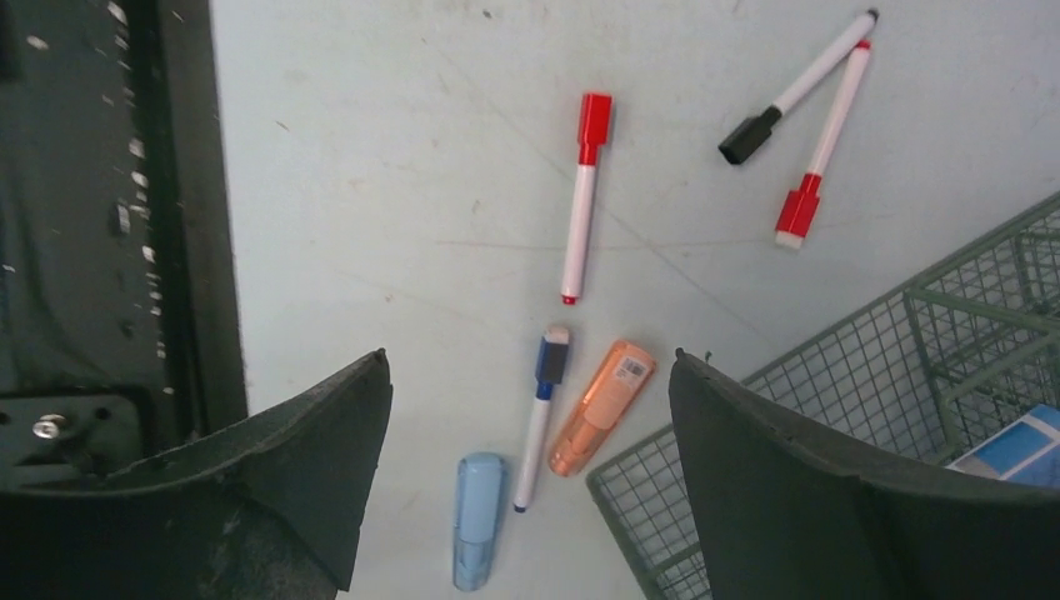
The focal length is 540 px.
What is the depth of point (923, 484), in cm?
6.2
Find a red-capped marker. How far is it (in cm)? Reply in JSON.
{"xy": [594, 124], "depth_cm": 25.7}
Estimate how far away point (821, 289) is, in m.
0.317
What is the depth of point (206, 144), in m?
0.242
